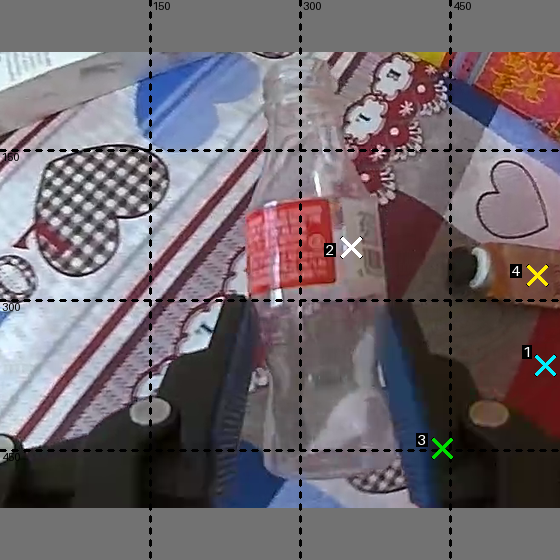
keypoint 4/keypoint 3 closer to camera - keypoint 3
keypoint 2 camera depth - 10.8 cm
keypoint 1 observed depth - 25.5 cm
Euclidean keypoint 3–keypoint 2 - 4.7 cm
